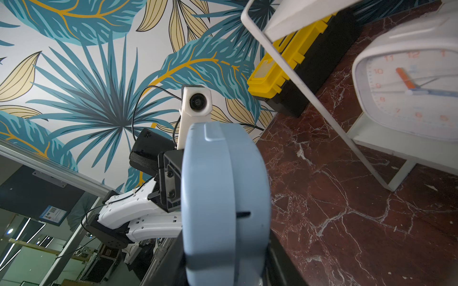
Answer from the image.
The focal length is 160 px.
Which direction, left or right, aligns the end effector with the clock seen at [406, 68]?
Right.
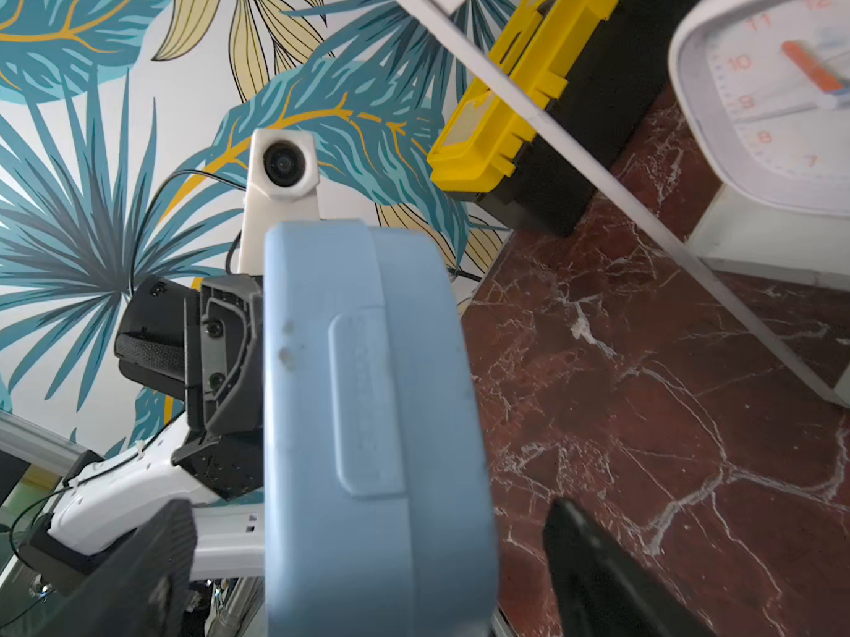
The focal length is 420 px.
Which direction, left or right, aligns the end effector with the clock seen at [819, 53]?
Right.
